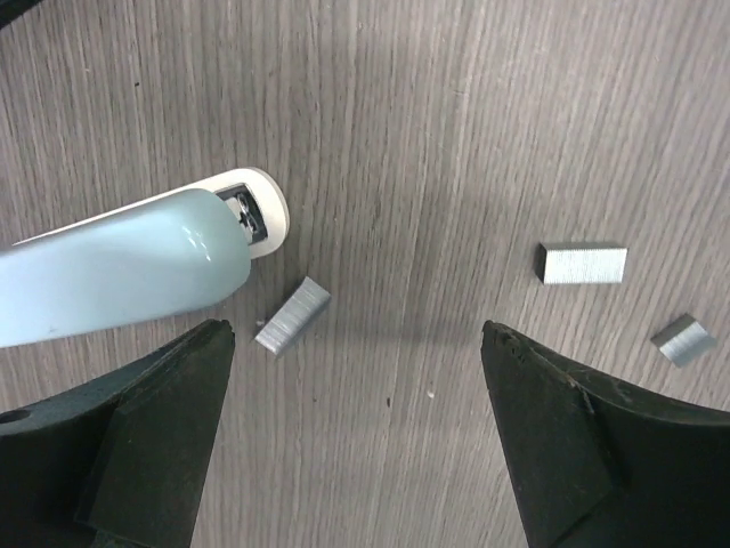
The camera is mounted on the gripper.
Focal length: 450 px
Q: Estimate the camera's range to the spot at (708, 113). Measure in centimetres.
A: about 13.4 cm
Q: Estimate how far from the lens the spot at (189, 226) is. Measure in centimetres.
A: about 11.4 cm
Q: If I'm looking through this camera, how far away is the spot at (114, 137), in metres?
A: about 0.149 m
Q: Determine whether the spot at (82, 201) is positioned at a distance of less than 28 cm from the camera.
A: yes
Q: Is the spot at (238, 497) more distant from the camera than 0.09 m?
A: yes
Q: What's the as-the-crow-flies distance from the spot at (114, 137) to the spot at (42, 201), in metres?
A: about 0.039 m
